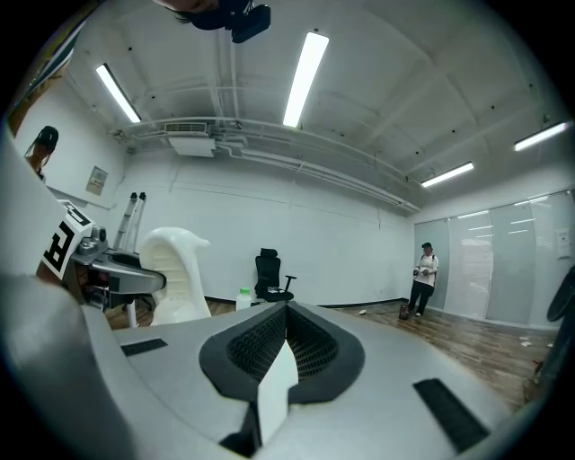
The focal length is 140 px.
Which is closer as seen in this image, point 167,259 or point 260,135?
point 167,259

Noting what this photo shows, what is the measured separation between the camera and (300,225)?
2.807 m

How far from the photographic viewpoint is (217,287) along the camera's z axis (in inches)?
90.72

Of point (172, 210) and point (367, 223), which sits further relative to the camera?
point (367, 223)

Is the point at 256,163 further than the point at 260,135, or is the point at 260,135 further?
the point at 256,163

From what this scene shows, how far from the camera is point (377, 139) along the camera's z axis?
2.457 meters

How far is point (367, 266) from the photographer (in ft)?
10.169

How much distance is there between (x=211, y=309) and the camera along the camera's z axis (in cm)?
196.6

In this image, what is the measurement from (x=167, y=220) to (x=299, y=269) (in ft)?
9.455

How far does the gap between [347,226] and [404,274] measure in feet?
8.936

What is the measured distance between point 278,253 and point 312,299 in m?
1.218

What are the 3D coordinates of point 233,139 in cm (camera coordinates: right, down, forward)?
(-101.9, -174.0, 209.8)

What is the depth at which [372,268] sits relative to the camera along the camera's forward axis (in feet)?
10.293

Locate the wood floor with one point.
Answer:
(485, 335)

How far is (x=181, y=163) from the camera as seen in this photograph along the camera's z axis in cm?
234.7

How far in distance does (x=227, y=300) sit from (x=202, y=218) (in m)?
1.643

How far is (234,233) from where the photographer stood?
8.148 feet

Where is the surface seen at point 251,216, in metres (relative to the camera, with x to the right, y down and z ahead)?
(-0.734, -0.338, 2.586)
